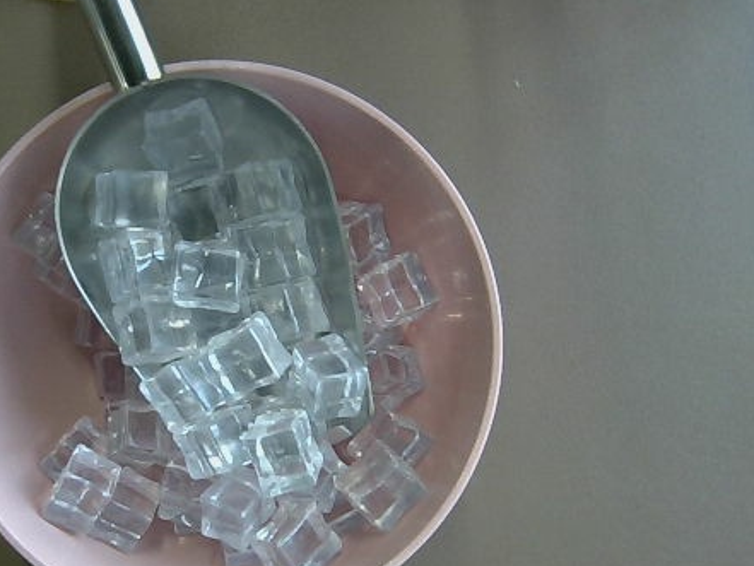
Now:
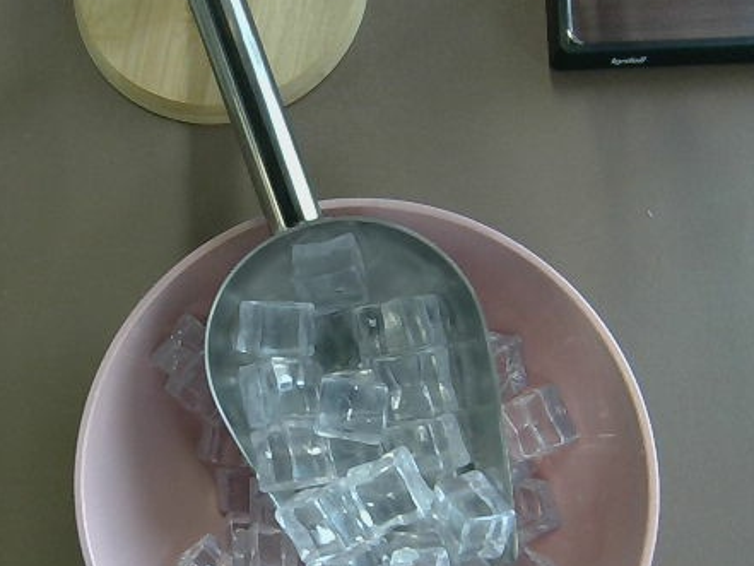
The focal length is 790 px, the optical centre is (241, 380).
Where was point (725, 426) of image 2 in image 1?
[587, 291]
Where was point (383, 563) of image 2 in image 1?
[248, 429]
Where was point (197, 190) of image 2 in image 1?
[63, 71]
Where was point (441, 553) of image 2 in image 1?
[300, 413]
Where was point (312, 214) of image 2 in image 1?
[154, 73]
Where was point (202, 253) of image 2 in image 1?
[50, 124]
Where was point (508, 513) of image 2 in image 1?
[361, 370]
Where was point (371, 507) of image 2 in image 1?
[232, 373]
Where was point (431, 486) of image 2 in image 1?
[290, 350]
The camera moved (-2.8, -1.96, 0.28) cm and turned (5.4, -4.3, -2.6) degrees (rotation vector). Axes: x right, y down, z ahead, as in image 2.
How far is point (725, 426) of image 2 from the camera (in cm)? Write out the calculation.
Match in image 1: (587, 291)
Lens distortion: small
Corrected for the turn = (587, 291) rotated by (-5.4, 4.3, 2.6) degrees = (660, 382)
Parallax in x = 660 - 725 = -65 px
Pixels from centre = 660 - 241 = 419 px
Depth = (focal length * move right - pixels from centre * move ahead) / parallax = (790 * (-2.8) - 419 * 0.28) / (-65) = (-2212 - 117.32) / (-65) = -2329.32 / (-65) = 35.8 cm
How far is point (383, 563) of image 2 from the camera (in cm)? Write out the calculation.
Match in image 1: (248, 429)
Lens distortion: small
Corrected for the turn = (248, 429) rotated by (-5.4, 4.3, 2.6) degrees = (304, 506)
Parallax in x = 304 - 383 = -79 px
Pixels from centre = 304 - 241 = 63 px
Depth = (focal length * move right - pixels from centre * move ahead) / parallax = (790 * (-2.8) - 63 * 0.28) / (-79) = (-2212 - 17.64) / (-79) = -2229.64 / (-79) = 28.2 cm
